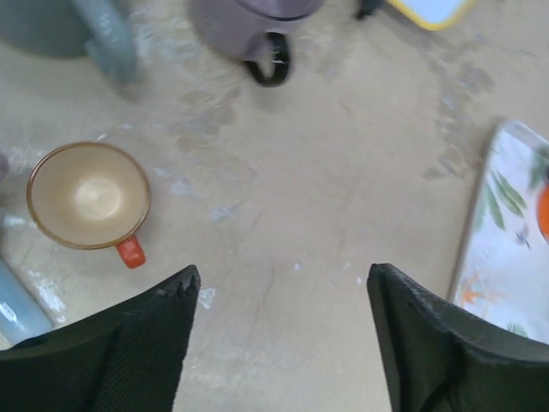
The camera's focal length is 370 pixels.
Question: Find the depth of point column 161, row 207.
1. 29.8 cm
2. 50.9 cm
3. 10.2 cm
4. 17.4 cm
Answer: 1. 29.8 cm

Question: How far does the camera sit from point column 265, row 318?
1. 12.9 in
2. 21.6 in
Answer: 1. 12.9 in

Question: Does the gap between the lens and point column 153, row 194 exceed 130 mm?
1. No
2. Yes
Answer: 2. Yes

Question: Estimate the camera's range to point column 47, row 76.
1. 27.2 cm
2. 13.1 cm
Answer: 1. 27.2 cm

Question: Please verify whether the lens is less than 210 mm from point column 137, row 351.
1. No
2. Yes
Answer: 2. Yes

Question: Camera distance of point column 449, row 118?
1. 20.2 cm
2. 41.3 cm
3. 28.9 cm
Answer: 2. 41.3 cm

